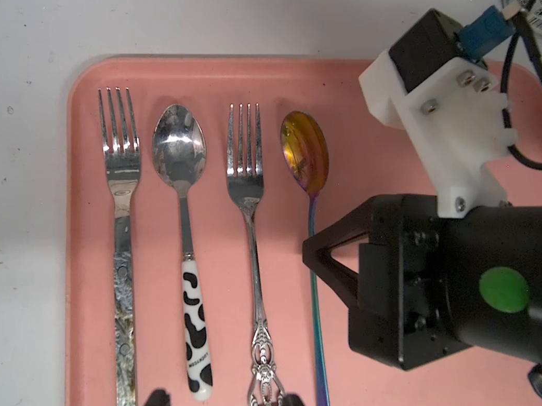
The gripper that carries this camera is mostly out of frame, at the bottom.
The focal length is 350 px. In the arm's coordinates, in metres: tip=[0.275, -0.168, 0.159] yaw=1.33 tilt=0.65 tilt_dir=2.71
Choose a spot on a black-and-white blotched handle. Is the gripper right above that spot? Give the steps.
Black-and-white blotched handle: at (196, 330)
Where the gripper would land: (199, 328)
Gap right in the image ≈ -0.003 m
Gap up in the image ≈ -0.001 m
Image right, in the arm's axes = (cos(yaw), sin(yaw)) = (cos(1.33), sin(1.33)) = (0.238, 0.971)
Image up, in the arm's axes = (-sin(yaw), cos(yaw)) = (-0.971, 0.238)
Move = gap right × image right + gap up × image up = -0.003 × (0.238, 0.971) + (-0.001) × (-0.971, 0.238) = (0.000, -0.003) m
New position = tip + move = (0.275, -0.168) + (0.000, -0.003) = (0.275, -0.171) m
Distance to move = √(0.000² + (-0.003)²) = 0.003 m
Lined up (within 0.02 m)? 0.003 < 0.02, so yes
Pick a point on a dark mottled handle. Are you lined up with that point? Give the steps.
Dark mottled handle: at (124, 309)
Where the gripper would land: (199, 328)
Gap right in the image ≈ -0.048 m
Gap up in the image ≈ 0.012 m
Image right, in the arm's axes = (cos(yaw), sin(yaw)) = (cos(1.33), sin(1.33)) = (0.238, 0.971)
Image up, in the arm's axes = (-sin(yaw), cos(yaw)) = (-0.971, 0.238)
Move = gap right × image right + gap up × image up = -0.048 × (0.238, 0.971) + 0.012 × (-0.971, 0.238) = (-0.023, -0.044) m
New position = tip + move = (0.275, -0.168) + (-0.023, -0.044) = (0.252, -0.212) m
Distance to move = √((-0.023)² + (-0.044)²) = 0.050 m
Lined up (within 0.02 m)? 0.050 ≥ 0.02, so no
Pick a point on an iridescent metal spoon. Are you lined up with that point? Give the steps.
Iridescent metal spoon: at (303, 154)
Where the gripper would land: (199, 328)
Gap right in the image ≈ 0.072 m
Gap up in the image ≈ 0.110 m
Image right, in the arm's axes = (cos(yaw), sin(yaw)) = (cos(1.33), sin(1.33)) = (0.238, 0.971)
Image up, in the arm's axes = (-sin(yaw), cos(yaw)) = (-0.971, 0.238)
Move = gap right × image right + gap up × image up = 0.072 × (0.238, 0.971) + 0.110 × (-0.971, 0.238) = (-0.090, 0.096) m
New position = tip + move = (0.275, -0.168) + (-0.090, 0.096) = (0.185, -0.072) m
Distance to move = √((-0.090)² + 0.096²) = 0.132 m
Lined up (within 0.02 m)? 0.132 ≥ 0.02, so no
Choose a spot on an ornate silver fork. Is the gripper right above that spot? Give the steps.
Ornate silver fork: at (246, 180)
Where the gripper would land: (199, 328)
Gap right in the image ≈ 0.033 m
Gap up in the image ≈ 0.096 m
Image right, in the arm's axes = (cos(yaw), sin(yaw)) = (cos(1.33), sin(1.33)) = (0.238, 0.971)
Image up, in the arm's axes = (-sin(yaw), cos(yaw)) = (-0.971, 0.238)
Move = gap right × image right + gap up × image up = 0.033 × (0.238, 0.971) + 0.096 × (-0.971, 0.238) = (-0.085, 0.055) m
New position = tip + move = (0.275, -0.168) + (-0.085, 0.055) = (0.190, -0.113) m
Distance to move = √((-0.085)² + 0.055²) = 0.101 m
Lined up (within 0.02 m)? 0.101 ≥ 0.02, so no
